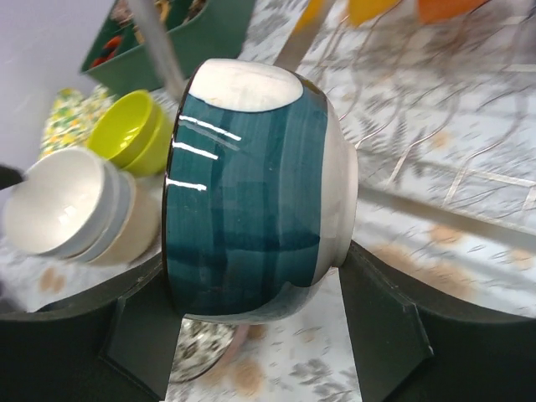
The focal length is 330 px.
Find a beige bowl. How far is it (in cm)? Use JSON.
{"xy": [136, 234], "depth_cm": 36.1}
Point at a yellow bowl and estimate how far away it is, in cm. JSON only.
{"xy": [149, 162], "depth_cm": 40.9}
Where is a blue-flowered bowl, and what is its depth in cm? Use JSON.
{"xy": [260, 201], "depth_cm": 9.5}
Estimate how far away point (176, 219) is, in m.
0.10
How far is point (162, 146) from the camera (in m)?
0.41
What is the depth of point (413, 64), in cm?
31.3
